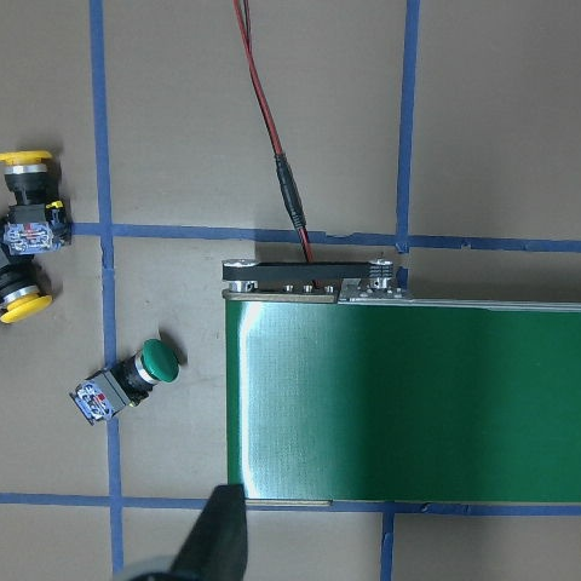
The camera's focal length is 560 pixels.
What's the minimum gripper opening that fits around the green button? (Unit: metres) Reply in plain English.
About 0.025 m, judging by the image.

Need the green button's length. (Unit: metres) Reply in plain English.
It measures roughly 0.036 m.

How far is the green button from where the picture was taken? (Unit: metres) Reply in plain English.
It's roughly 0.457 m from the lens.

